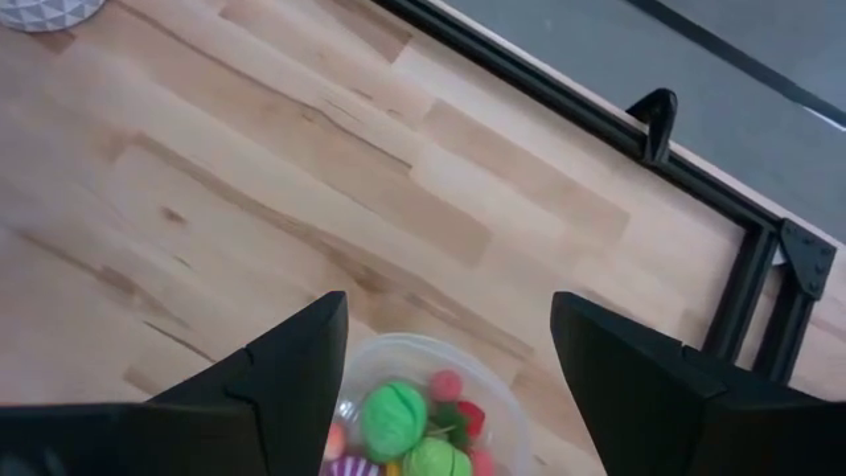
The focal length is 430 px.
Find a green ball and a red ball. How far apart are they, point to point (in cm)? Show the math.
Green ball: pixel (394, 415), depth ≈ 32.0 cm
Red ball: pixel (444, 384), depth ≈ 34.2 cm
Difference in the image plane ≈ 4.2 cm
Depth difference = 34.2 - 32.0 = 2.2 cm
Total distance = √(difference in the image plane² + depth difference²) = √(4.2² + 2.2²) = 4.7 cm
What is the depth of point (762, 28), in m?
1.685
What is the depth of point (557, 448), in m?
0.379
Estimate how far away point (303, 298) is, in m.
0.372
